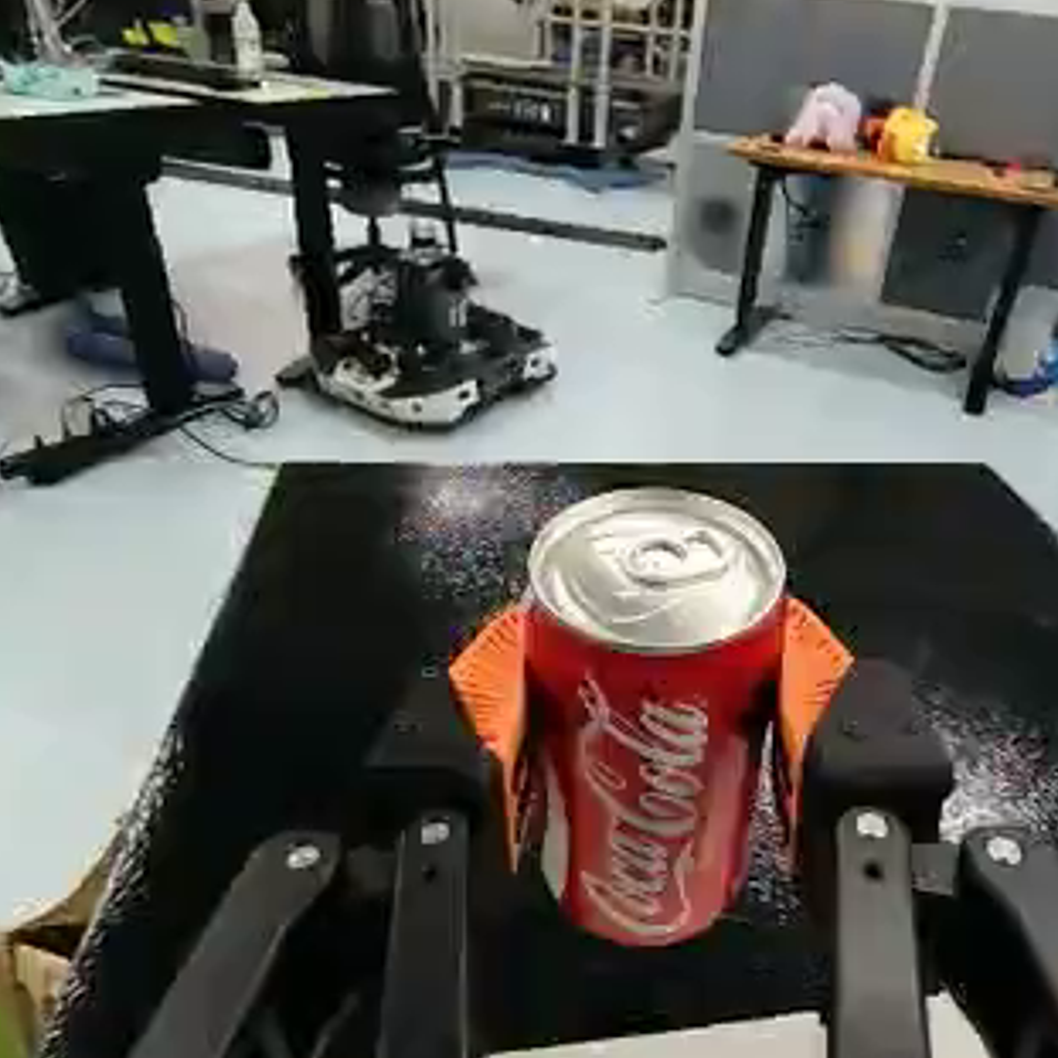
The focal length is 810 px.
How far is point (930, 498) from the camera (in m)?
0.525
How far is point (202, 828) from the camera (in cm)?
27.8
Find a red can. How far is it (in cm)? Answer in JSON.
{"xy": [661, 787], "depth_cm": 17.3}
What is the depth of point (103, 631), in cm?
145.2
